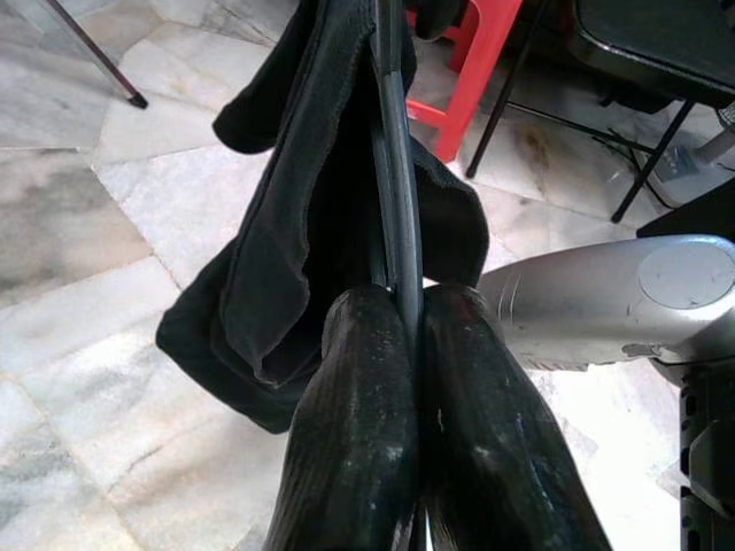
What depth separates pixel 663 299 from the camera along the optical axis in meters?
0.285

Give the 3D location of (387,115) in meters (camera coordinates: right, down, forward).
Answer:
(0.003, -0.032, 0.094)

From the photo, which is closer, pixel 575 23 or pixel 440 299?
pixel 440 299

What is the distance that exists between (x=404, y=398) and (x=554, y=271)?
321mm

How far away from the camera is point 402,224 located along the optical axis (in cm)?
8.9

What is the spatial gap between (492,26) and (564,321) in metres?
0.696

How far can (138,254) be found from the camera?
0.884 metres

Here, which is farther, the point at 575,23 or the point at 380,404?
the point at 575,23

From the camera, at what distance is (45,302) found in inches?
31.77

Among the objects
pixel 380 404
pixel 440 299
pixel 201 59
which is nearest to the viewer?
pixel 380 404

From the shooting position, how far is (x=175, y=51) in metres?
1.105

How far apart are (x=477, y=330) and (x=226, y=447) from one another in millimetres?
811

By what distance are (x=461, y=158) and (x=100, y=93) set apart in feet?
2.725

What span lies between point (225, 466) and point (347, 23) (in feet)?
2.640

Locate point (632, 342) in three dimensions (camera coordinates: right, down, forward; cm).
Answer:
(17.0, 4.5, 30.1)

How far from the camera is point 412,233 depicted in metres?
0.089

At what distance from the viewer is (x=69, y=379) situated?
76.5 cm

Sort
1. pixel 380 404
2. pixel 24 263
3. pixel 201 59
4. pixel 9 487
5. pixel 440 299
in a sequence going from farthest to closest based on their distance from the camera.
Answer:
pixel 201 59 > pixel 24 263 > pixel 9 487 > pixel 440 299 > pixel 380 404

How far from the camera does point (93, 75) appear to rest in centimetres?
101.9

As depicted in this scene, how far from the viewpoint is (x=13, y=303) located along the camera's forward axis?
794 mm

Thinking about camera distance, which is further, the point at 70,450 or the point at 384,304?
the point at 70,450

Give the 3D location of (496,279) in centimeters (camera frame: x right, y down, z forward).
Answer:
(10.8, 0.5, 40.0)

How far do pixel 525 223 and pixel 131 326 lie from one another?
86.6cm
